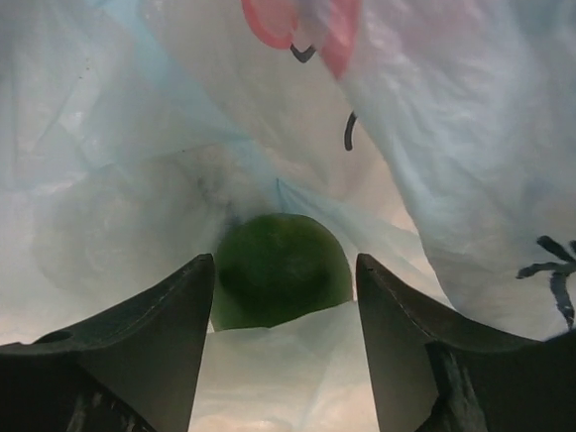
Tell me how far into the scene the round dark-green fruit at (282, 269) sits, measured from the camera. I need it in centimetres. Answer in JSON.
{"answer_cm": 15.8}

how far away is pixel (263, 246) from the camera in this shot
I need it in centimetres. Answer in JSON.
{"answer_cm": 16.2}

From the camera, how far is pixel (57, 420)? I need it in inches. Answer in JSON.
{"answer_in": 2.3}

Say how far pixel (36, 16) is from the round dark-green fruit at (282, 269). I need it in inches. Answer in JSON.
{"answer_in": 4.7}

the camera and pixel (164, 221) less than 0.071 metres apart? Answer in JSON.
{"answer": false}

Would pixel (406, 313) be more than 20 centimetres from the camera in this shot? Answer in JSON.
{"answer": false}

